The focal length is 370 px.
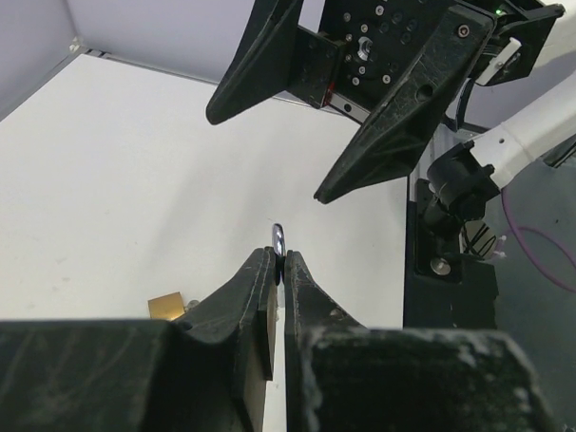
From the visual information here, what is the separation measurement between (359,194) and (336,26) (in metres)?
0.402

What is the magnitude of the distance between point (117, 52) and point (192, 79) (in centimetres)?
21.1

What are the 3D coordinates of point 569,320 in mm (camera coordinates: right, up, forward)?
(411, -153, 531)

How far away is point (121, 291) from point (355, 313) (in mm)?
305

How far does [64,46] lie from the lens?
2.561 feet

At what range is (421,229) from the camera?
585mm

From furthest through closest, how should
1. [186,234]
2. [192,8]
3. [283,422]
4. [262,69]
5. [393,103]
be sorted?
[192,8]
[186,234]
[283,422]
[262,69]
[393,103]

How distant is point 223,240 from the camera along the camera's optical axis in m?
0.537

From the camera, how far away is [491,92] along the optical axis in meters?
0.707

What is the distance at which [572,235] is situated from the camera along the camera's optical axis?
633 millimetres

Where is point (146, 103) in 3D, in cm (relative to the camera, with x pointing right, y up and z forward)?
(-26.7, 21.4, 70.2)

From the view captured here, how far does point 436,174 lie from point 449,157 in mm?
28

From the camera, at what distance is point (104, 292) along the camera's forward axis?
467 mm

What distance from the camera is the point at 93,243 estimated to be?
19.97 inches

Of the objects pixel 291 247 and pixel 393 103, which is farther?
pixel 291 247

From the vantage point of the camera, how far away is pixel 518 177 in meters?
0.707

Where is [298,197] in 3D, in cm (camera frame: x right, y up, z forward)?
(1.8, 2.9, 60.4)

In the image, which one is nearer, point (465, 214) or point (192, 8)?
point (465, 214)

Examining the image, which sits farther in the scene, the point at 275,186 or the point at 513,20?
the point at 275,186

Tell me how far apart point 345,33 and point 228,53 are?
23.36 inches

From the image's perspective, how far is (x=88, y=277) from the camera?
47.7 cm

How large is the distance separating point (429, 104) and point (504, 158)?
320mm

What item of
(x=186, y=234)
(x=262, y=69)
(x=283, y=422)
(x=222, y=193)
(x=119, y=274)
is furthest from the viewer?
(x=222, y=193)
